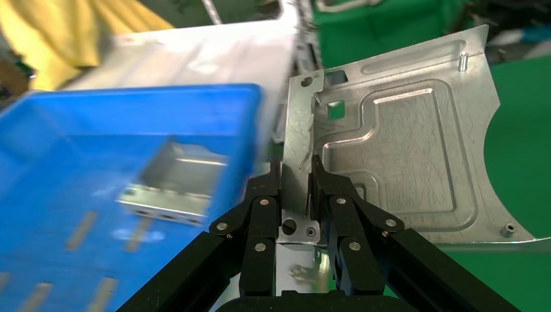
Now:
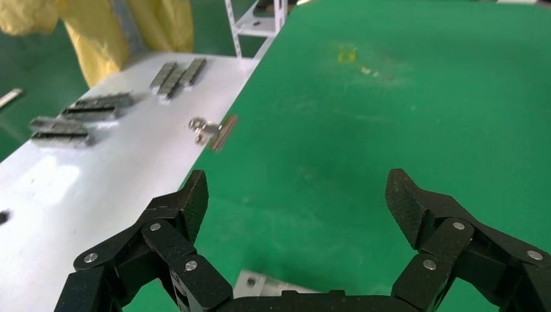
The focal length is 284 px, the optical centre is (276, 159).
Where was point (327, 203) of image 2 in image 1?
out of view
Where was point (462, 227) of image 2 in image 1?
on the gripper
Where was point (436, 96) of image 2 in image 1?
[502, 191]
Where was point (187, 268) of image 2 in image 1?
on the gripper
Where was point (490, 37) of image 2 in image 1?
[531, 106]
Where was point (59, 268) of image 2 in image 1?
out of view
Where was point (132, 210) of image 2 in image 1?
out of view
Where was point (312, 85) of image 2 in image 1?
hidden
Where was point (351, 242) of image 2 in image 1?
out of view
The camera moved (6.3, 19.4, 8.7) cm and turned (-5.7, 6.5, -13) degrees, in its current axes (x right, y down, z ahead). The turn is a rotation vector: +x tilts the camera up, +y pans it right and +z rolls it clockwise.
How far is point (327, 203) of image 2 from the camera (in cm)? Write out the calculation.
Same point in image 1: out of view, so can't triangulate
Depth ≈ 34.1 cm
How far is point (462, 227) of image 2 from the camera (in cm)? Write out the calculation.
Same point in image 1: it moves with the camera, so can't triangulate
Depth ≈ 10.3 cm
